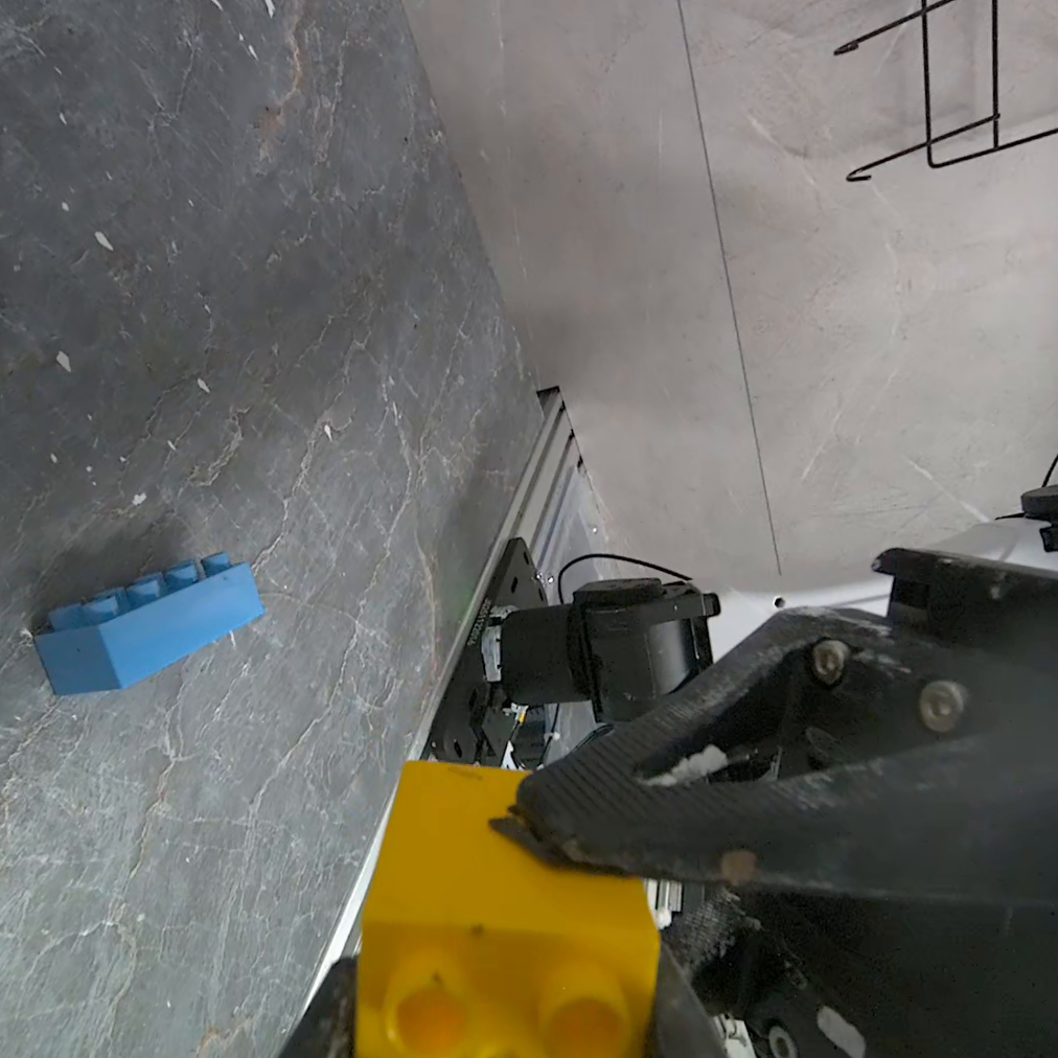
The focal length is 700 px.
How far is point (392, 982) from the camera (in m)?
0.076
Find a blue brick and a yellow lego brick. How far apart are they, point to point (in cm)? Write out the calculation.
Blue brick: at (147, 643), depth ~ 21.5 cm
Yellow lego brick: at (501, 975), depth ~ 7.7 cm
Difference in the image plane ~ 11.0 cm
Depth difference = 21.5 - 7.7 = 13.8 cm
Total distance = sqrt(difference in the image plane**2 + depth difference**2) = sqrt(11.0**2 + 13.8**2) = 17.6 cm
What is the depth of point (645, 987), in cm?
7.5
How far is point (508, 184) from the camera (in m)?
0.600
